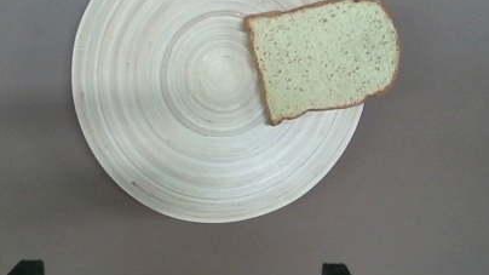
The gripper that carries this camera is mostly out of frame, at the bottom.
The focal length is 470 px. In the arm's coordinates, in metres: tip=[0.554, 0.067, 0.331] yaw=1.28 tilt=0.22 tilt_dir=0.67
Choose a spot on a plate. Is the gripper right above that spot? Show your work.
Plate: pixel (166, 84)
Spot straight below the gripper: (146, 91)
Gap right in the picture ≈ 0.021 m
Gap up in the picture ≈ 0.006 m
Picture right, in the arm's axes = (cos(yaw), sin(yaw)) = (cos(1.28), sin(1.28)) = (0.287, 0.958)
Picture up, in the arm's axes = (-sin(yaw), cos(yaw)) = (-0.958, 0.287)
Move = gap right × picture right + gap up × picture up = 0.021 × (0.287, 0.958) + 0.006 × (-0.958, 0.287) = (0.000, 0.022) m
Target = tip + move = (0.554, 0.067) + (0.000, 0.022) = (0.554, 0.089) m
Distance to move = √(0.000² + 0.022²) = 0.022 m
Lined up (within 0.02 m)? 0.022 ≥ 0.02, so no
